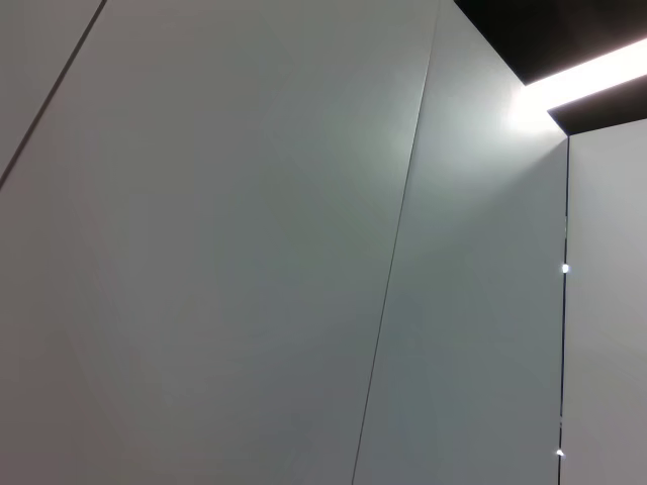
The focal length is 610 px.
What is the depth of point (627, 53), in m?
2.058
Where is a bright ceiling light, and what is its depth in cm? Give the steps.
Location: (623, 65)
Edges: (583, 63), (594, 92)
Size in the image = sqrt((594 - 583)^2 + (92 - 63)^2) = 31 px
True size: about 11.5 cm
Distance = focal length * true size / size in the image = 610 * 11.5 / 31 = 226.3 cm
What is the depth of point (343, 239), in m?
0.669
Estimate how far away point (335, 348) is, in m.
0.632
